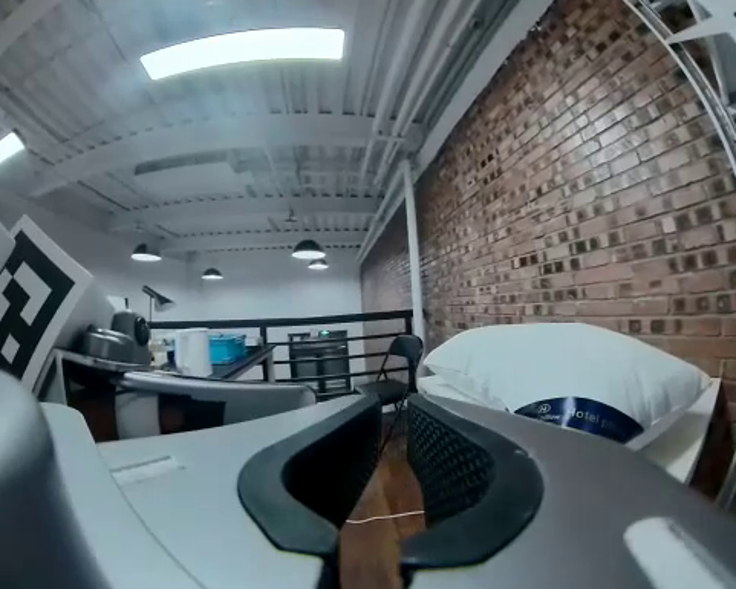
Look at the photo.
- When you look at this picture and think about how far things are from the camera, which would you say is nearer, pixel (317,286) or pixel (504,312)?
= pixel (504,312)
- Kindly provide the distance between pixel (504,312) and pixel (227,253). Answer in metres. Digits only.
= 5.63
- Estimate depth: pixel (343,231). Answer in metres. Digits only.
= 5.01
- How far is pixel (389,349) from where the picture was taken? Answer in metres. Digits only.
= 2.00
